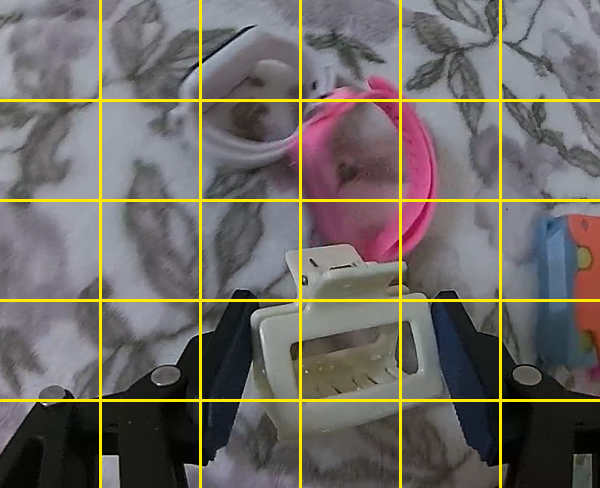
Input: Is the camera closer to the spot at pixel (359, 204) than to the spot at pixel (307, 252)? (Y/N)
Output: N
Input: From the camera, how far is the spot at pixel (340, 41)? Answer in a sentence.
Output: The spot at pixel (340, 41) sits 6.5 inches from the camera.
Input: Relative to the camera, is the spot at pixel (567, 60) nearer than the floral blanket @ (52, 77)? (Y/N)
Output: N
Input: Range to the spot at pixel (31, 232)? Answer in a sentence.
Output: From the viewpoint of this photo, the spot at pixel (31, 232) is 5.2 inches away.
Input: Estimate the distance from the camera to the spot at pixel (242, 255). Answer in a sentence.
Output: The range from the camera to the spot at pixel (242, 255) is 5.6 inches.
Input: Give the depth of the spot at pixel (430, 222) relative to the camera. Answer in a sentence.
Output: In this image, the depth of the spot at pixel (430, 222) is roughly 6.1 inches.
